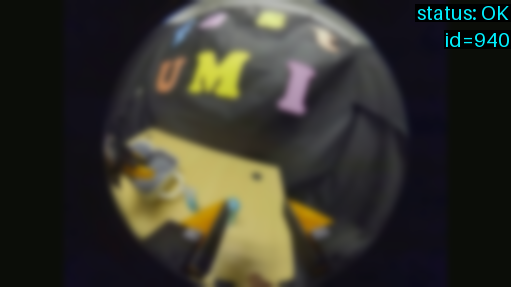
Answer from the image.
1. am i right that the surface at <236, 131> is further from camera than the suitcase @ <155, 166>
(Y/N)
Y
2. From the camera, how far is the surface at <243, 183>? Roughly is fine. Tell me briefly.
Depth: 606 millimeters.
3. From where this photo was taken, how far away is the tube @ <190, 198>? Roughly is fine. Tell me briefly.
It's 315 millimeters away.
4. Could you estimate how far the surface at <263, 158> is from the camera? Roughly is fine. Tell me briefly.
About 816 millimeters from the camera.
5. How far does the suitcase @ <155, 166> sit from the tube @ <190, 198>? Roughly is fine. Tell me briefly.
~313 millimeters
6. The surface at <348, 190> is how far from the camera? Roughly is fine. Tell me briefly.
It's roughly 676 millimeters from the lens.
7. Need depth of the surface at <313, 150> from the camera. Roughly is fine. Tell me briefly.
Roughly 761 millimeters from the viewpoint.
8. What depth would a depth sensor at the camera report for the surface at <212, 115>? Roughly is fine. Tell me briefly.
The depth is 697 millimeters.
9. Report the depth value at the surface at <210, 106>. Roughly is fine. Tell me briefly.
Depth: 671 millimeters.
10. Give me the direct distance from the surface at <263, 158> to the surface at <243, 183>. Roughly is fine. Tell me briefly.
That's roughly 269 millimeters.
